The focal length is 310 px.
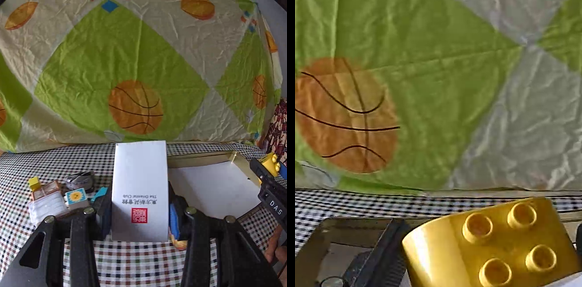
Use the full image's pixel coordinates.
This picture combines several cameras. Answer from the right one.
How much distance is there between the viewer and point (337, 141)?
15.69 inches

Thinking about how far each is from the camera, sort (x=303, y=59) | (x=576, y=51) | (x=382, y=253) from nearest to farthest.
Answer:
(x=382, y=253)
(x=576, y=51)
(x=303, y=59)

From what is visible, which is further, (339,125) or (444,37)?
(339,125)

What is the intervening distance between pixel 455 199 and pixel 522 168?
10.4 centimetres

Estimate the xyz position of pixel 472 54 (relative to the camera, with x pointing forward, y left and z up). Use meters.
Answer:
(0.357, -0.038, 0.108)

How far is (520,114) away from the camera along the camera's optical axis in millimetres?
372

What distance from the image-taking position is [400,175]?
0.41m

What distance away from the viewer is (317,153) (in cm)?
40.8

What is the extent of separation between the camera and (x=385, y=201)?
17.06 inches

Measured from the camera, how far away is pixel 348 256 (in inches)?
11.36

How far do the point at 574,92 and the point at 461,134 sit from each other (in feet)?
0.51

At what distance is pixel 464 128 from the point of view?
0.38m

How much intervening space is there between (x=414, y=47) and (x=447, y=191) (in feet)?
0.64

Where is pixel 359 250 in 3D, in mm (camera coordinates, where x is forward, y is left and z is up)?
(297, 85, -109)

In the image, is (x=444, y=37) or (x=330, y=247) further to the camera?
(x=444, y=37)

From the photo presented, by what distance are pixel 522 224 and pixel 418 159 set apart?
1.021ft

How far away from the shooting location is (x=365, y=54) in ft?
1.20

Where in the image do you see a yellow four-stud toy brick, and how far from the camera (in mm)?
(489, 258), 87 mm
